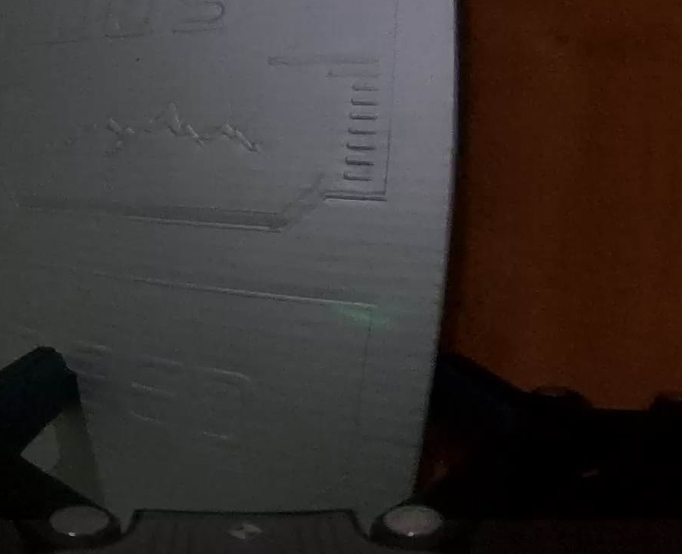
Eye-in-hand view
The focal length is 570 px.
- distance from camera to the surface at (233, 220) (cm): 12.1
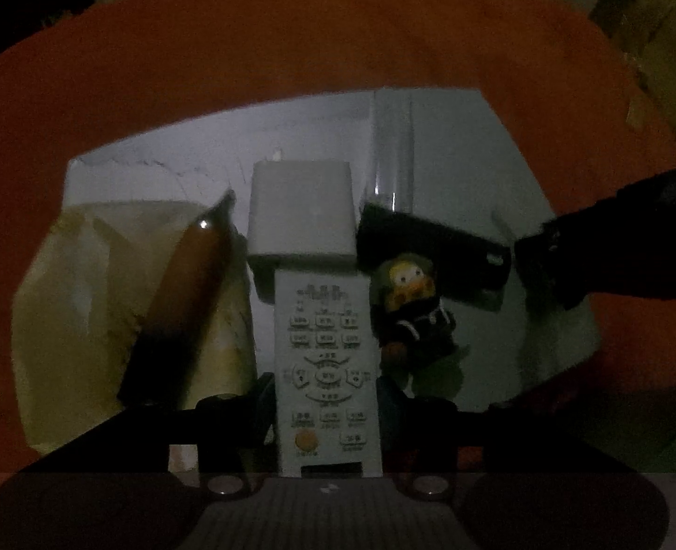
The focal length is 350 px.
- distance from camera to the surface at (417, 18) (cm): 38.6
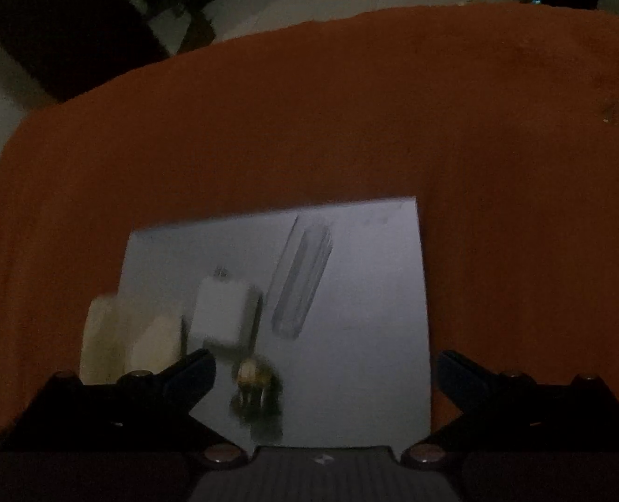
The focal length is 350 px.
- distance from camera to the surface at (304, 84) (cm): 48.1
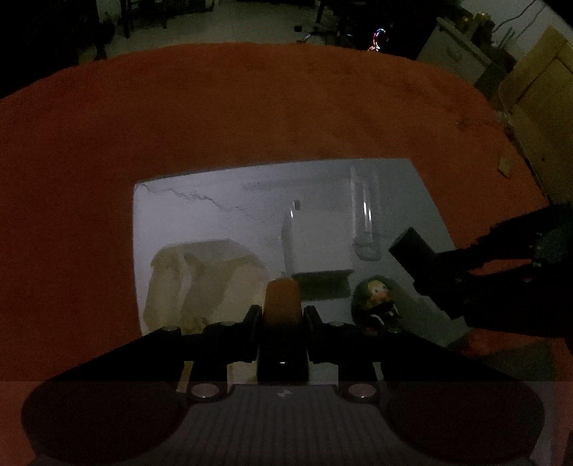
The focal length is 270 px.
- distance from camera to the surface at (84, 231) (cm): 25.1
